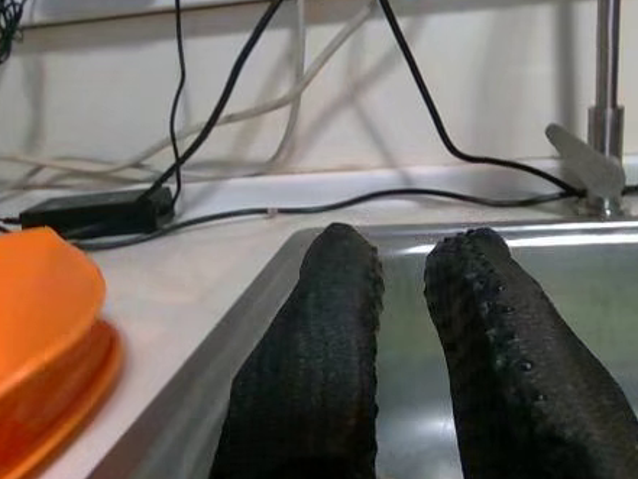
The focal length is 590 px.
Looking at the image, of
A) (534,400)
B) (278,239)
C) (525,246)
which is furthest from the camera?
(278,239)

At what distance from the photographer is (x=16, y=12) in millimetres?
540

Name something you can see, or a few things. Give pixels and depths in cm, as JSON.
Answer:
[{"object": "faucet", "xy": [608, 78], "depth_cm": 42.8}]

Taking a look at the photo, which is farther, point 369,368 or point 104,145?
point 104,145

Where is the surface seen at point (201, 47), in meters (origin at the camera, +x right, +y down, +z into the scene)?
(-0.113, -0.187, 0.559)

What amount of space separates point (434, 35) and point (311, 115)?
13.9cm

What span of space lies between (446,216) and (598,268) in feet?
0.446

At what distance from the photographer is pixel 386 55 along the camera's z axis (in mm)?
526

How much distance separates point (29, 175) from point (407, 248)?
427 millimetres

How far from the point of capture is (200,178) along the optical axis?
60.9 centimetres

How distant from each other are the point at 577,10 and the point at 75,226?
1.647 ft

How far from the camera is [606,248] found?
0.433 metres

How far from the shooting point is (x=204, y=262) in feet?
1.587

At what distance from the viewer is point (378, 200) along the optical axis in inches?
21.98

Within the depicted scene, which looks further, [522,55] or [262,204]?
[262,204]

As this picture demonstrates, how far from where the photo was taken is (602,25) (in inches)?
16.39

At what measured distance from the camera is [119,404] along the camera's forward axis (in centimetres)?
29.9

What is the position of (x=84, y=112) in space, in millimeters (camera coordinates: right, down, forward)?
(-241, -132, 609)
